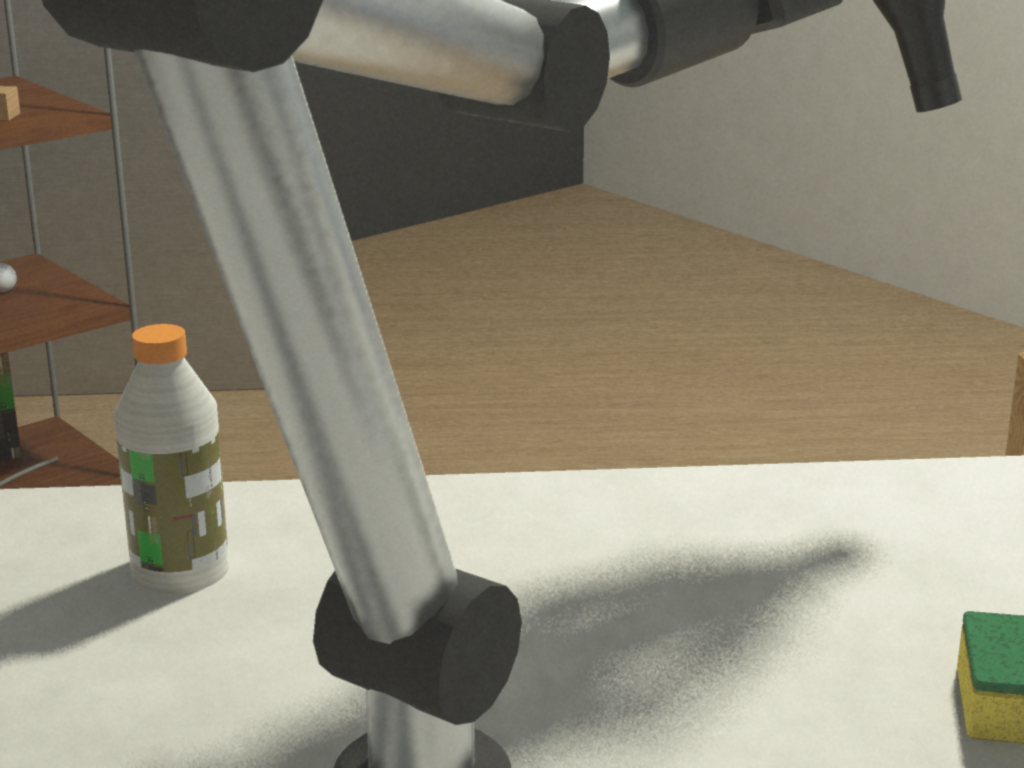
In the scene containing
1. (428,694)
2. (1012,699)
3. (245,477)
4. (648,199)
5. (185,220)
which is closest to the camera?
(428,694)

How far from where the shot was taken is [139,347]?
0.96 meters

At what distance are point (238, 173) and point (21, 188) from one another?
2.66 metres

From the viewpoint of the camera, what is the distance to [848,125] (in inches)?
149.84

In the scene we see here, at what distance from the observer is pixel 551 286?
12.529ft

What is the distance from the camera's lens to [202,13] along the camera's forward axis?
1.668 feet

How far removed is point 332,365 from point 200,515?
39.0 cm

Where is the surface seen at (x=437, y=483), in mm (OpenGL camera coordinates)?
(-51, -68, -1136)

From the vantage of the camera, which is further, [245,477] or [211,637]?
[245,477]

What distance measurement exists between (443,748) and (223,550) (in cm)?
30.2

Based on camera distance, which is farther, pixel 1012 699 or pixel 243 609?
pixel 243 609

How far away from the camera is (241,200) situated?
0.58 meters

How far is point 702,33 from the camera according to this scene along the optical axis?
914mm

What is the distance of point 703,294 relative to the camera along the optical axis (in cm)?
376.9

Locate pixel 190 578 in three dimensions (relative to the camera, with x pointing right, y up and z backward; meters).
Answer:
(-0.193, -0.117, -1.000)

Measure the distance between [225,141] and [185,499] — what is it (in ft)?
1.49

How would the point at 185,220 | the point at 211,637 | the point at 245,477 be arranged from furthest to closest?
the point at 185,220
the point at 245,477
the point at 211,637

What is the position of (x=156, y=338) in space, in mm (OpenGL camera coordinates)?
(-205, 26, -960)

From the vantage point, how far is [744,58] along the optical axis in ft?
13.12

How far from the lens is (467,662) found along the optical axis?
28.82 inches

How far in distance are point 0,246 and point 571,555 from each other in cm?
233.4

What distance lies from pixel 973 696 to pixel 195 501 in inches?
17.81

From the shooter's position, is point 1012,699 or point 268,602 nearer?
point 1012,699
